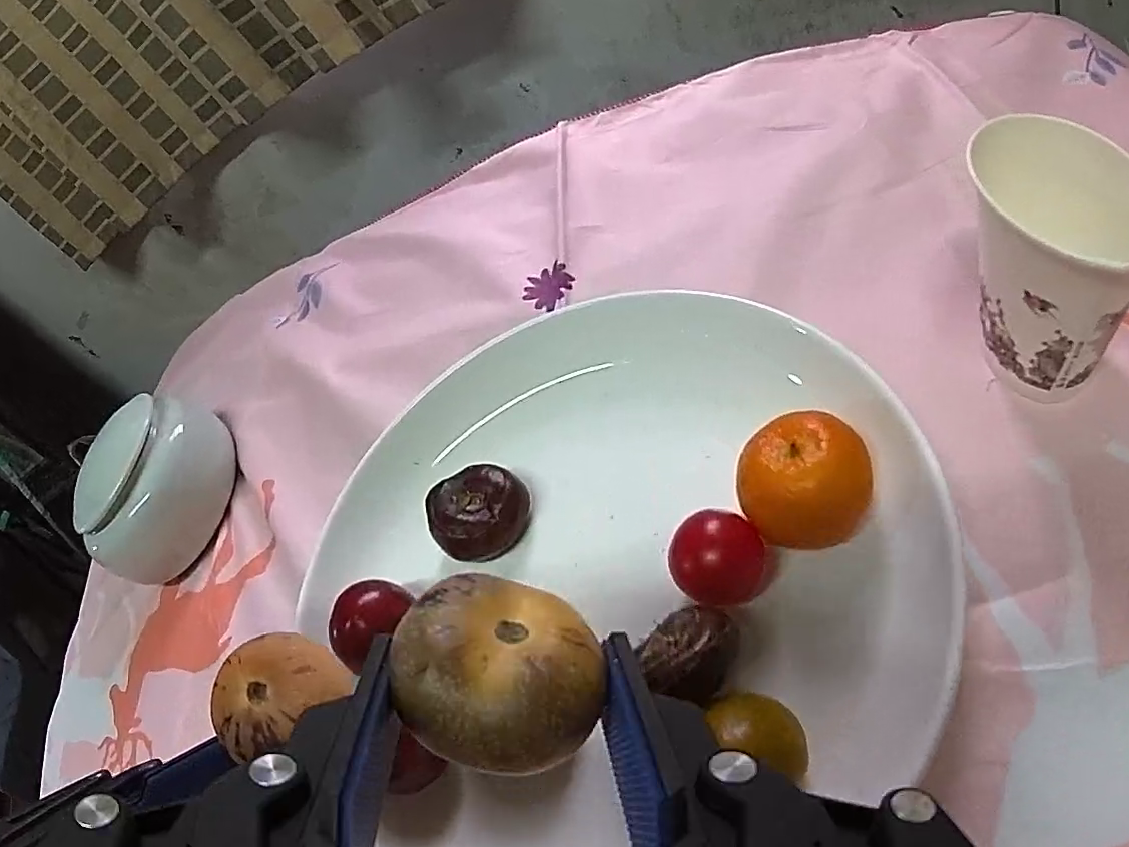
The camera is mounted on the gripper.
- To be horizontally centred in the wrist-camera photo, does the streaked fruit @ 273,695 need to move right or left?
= right
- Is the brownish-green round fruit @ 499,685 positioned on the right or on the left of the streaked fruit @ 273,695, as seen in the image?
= right
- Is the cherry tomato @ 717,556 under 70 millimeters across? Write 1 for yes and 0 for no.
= 1
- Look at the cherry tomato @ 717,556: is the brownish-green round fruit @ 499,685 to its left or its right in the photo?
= left
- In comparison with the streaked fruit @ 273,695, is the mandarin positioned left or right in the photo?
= right
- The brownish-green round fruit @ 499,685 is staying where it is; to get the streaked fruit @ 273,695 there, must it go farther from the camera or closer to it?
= closer
